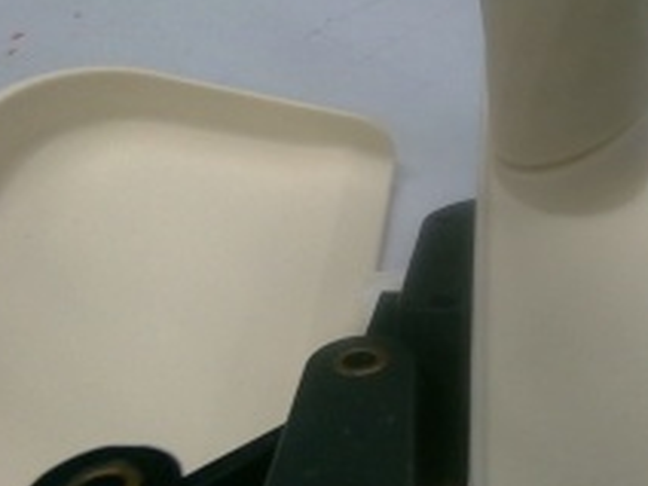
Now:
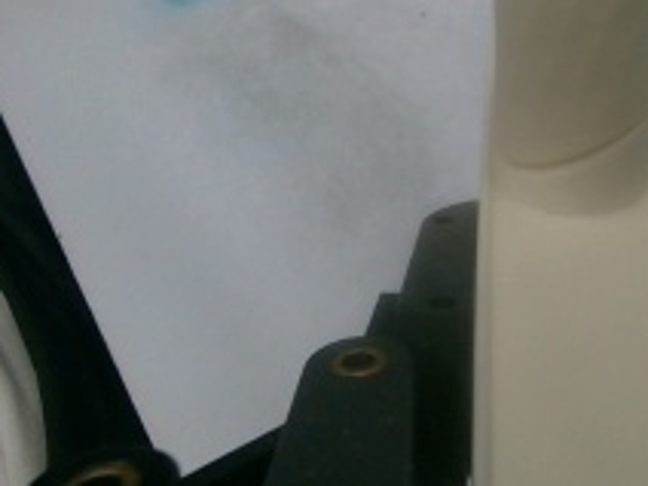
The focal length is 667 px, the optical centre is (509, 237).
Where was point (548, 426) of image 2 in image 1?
moved
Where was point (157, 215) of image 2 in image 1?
out of view
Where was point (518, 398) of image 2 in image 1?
moved
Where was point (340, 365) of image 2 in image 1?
on the gripper
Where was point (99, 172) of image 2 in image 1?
out of view
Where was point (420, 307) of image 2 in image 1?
on the gripper
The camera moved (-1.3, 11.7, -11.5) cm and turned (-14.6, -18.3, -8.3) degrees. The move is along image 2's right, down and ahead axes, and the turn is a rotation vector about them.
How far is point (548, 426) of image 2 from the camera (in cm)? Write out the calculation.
In image 1: it moved, so can't triangulate
Estimated depth ≈ 7.2 cm
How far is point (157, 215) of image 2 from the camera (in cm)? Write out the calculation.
In image 1: out of view, so can't triangulate
Estimated depth ≈ 23.6 cm
